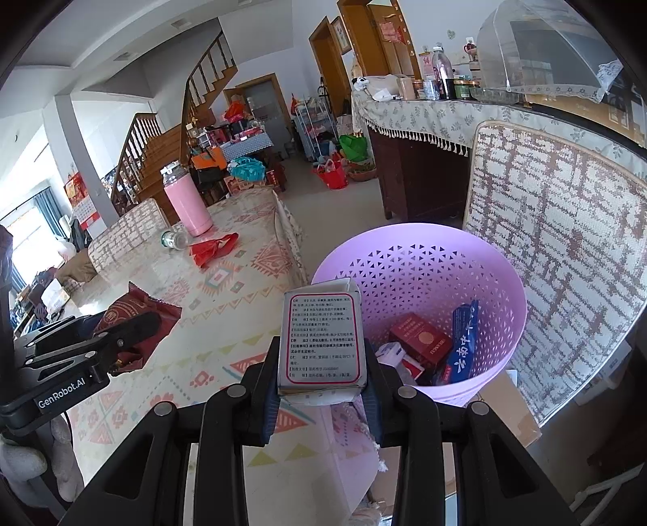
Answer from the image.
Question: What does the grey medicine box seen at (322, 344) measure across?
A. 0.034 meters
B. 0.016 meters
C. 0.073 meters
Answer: A

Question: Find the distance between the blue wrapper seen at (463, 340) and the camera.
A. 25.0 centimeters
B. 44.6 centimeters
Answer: A

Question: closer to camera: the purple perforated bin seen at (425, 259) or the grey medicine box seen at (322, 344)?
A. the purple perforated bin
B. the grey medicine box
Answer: B

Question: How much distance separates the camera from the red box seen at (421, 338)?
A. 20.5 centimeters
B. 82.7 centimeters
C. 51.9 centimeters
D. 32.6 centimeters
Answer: D

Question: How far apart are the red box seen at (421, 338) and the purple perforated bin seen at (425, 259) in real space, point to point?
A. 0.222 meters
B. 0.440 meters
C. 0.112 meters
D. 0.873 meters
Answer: C

